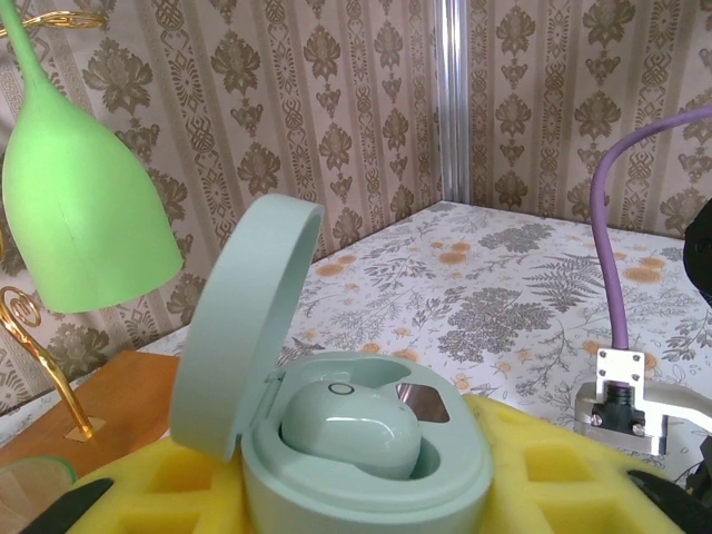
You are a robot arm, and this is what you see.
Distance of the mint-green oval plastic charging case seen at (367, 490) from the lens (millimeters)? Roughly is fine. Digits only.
54
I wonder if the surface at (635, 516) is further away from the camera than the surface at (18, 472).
no
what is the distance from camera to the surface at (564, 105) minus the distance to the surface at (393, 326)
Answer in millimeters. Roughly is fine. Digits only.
202
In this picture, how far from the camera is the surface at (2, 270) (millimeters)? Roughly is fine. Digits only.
419
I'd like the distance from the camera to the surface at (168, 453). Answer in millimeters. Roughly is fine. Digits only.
67
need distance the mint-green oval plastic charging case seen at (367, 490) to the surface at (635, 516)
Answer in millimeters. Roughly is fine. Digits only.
33
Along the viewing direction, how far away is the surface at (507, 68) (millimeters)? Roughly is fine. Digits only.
743
